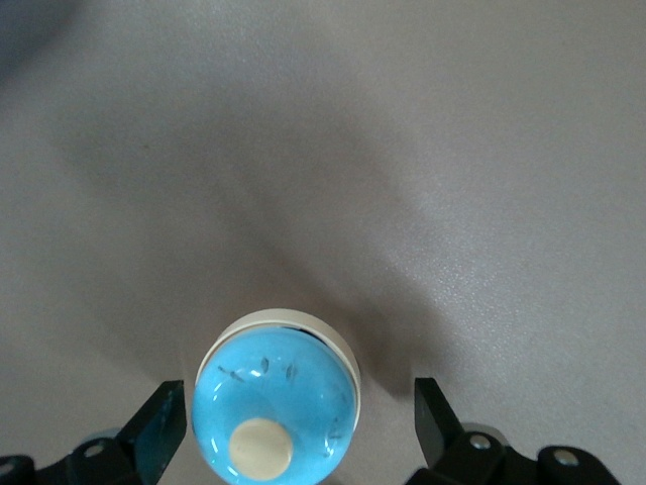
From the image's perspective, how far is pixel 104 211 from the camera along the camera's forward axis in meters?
0.155

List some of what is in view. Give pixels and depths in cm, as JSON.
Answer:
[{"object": "blue bell", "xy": [278, 399], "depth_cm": 12.3}]

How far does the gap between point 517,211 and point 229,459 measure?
13.4 cm

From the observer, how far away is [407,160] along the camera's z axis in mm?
147

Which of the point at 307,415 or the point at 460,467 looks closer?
the point at 460,467

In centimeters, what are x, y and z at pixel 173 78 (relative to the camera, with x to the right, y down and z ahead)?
(-5.8, -6.3, 14.7)

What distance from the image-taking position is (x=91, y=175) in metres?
0.153

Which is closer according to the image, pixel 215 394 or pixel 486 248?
pixel 215 394

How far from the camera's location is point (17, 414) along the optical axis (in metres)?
0.167

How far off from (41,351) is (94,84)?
0.112 meters

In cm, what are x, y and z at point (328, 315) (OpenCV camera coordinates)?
(0.1, 2.9, 15.7)

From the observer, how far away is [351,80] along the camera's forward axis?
0.474 ft

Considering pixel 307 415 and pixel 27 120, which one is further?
pixel 27 120

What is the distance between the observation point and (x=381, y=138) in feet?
0.481

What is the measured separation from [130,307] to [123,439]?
0.194ft

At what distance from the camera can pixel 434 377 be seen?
15.8cm

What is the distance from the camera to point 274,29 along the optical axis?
0.143 m

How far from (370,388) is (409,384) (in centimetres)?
1.6
